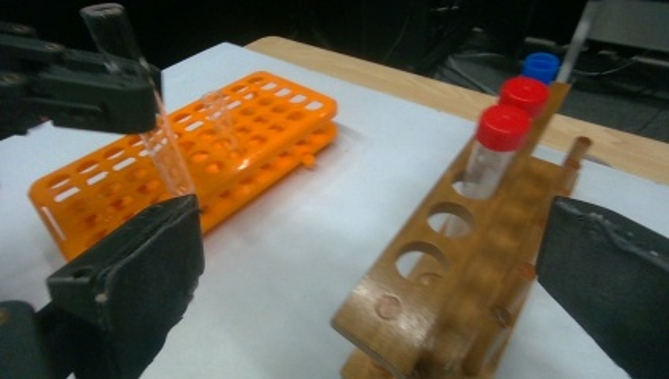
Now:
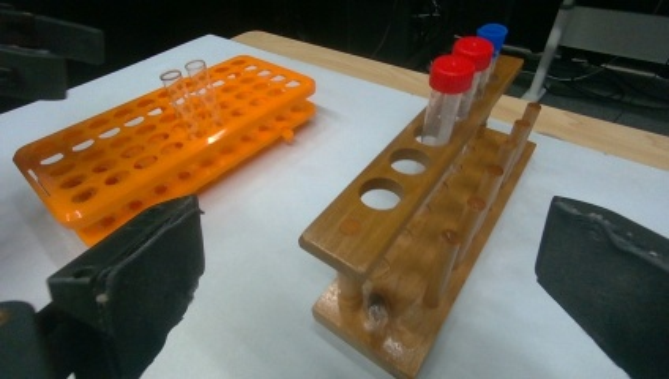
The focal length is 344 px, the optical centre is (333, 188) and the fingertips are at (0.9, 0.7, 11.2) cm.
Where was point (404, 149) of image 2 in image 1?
[444, 202]
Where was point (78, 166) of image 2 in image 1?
[92, 202]
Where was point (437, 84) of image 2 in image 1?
[486, 139]
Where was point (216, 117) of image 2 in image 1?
[235, 145]
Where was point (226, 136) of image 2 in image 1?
[246, 167]
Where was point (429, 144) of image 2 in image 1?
[472, 196]
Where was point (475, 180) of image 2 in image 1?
[514, 218]
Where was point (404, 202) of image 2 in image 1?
[448, 275]
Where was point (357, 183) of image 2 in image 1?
[393, 249]
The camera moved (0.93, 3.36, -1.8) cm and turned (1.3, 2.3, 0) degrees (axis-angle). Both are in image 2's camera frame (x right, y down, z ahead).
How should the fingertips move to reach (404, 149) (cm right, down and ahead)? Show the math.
Match in image 1: (444, 202)
Lens distortion: small
Corrected for the turn = (444, 202) rotated by (-1.3, -2.3, 0) degrees = (429, 210)
Parallax in y = 210 − 149 = 61 px
Pixels from centre = 210 − 188 = 22 px
Depth = (focal length × move down − pixels from centre × move ahead) / parallax = (344 × 3.36 − 22 × (-1.8)) / 61 = (1155.84 − (-39.6)) / 61 = 1195.44 / 61 = 19.6 cm
Right of the camera = (x − centre x) × depth / focal length = (404 − 333) × 19.6 / 344 = 4.0 cm
Down from the camera = (y − centre y) × depth / focal length = (149 − 188) × 19.6 / 344 = -2.2 cm
From the fingertips = (right, down, depth) − fingertips = (4.0, -2.2, 19.6) − (0.9, 0.7, 11.2) = (3.1, -2.9, 8.4) cm
Between the fingers? no
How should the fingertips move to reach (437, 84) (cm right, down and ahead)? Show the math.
Match in image 1: (486, 139)
Lens distortion: small
Corrected for the turn = (486, 139) rotated by (-1.3, -2.3, 0) degrees = (469, 148)
Parallax in y = 148 − 84 = 64 px
Pixels from centre = 148 − 188 = -40 px
Depth = (focal length × move down − pixels from centre × move ahead) / parallax = (344 × 3.36 − (-40) × (-1.8)) / 64 = (1155.84 − 72) / 64 = 1083.84 / 64 = 16.9 cm
Right of the camera = (x − centre x) × depth / focal length = (437 − 333) × 16.9 / 344 = 5.1 cm
Down from the camera = (y − centre y) × depth / focal length = (84 − 188) × 16.9 / 344 = -5.1 cm
From the fingertips = (right, down, depth) − fingertips = (5.1, -5.1, 16.9) − (0.9, 0.7, 11.2) = (4.2, -5.8, 5.7) cm
Between the fingers? no
